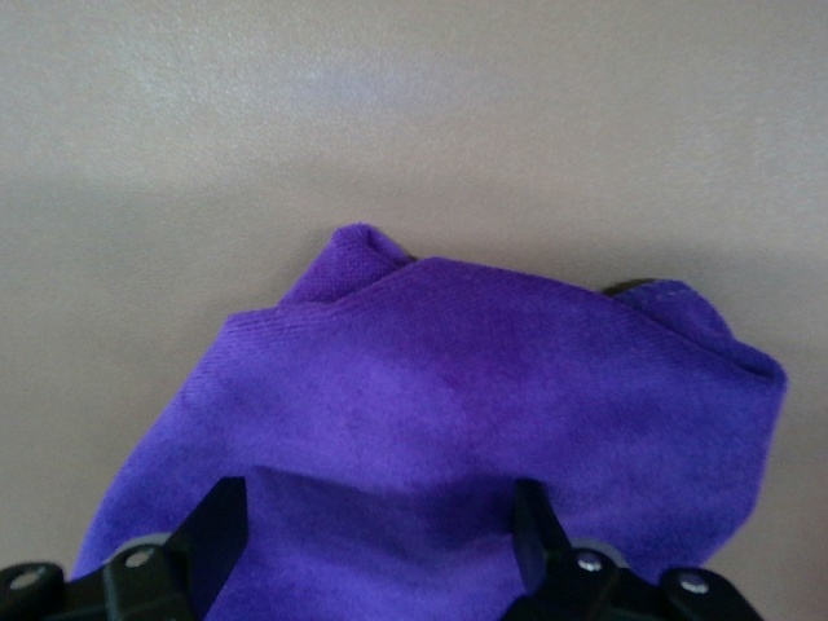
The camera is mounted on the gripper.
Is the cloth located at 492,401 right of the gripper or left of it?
Right, I think.
